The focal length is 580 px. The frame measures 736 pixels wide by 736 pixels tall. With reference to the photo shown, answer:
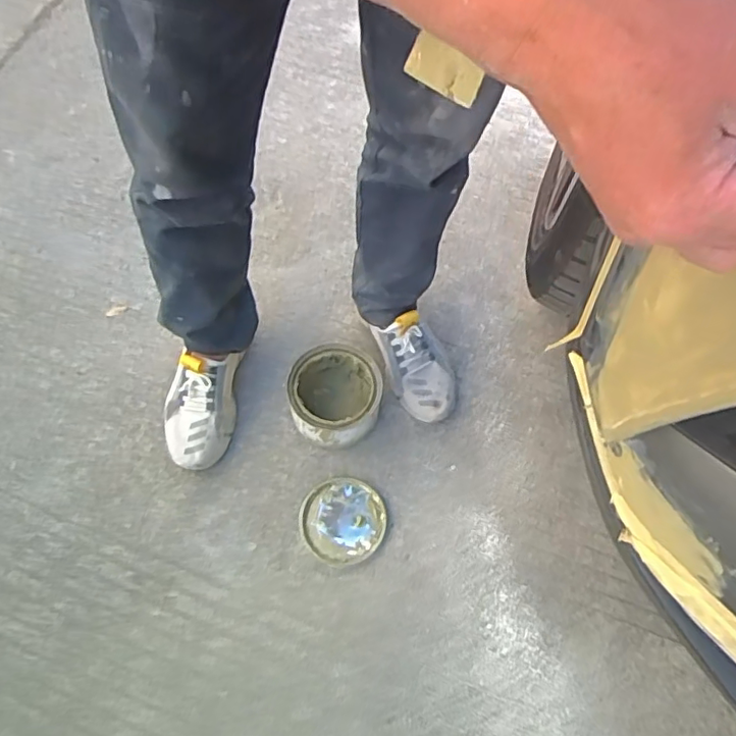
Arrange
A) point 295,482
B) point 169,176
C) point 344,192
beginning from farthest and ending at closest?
point 344,192 → point 295,482 → point 169,176

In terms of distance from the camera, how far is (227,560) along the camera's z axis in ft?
2.616

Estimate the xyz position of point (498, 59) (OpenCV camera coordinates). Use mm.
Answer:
(45, -106, 198)

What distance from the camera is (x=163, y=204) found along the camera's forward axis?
0.595 meters

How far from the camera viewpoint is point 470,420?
2.927ft

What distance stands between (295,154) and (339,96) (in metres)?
0.165

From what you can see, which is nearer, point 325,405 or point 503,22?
point 503,22

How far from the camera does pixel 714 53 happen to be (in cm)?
16.6

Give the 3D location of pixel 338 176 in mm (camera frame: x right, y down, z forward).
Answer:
(-54, -355, 1075)

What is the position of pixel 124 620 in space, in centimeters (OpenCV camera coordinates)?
(-32.0, 33.2, 76.1)

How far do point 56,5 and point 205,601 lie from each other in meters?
1.194

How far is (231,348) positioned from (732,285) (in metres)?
0.666

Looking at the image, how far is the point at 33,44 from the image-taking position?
116.1cm

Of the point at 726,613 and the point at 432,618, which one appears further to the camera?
the point at 432,618

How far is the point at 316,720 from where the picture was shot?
72.9 centimetres

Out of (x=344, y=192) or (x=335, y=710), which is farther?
(x=344, y=192)

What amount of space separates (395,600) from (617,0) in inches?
29.57

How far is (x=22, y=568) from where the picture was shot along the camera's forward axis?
30.59 inches

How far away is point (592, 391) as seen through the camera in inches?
19.63

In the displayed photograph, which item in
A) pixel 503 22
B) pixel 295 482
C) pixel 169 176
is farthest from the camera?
pixel 295 482

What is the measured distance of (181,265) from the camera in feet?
2.258

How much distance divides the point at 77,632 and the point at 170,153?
61.9cm

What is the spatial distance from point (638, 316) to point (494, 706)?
1.908 ft
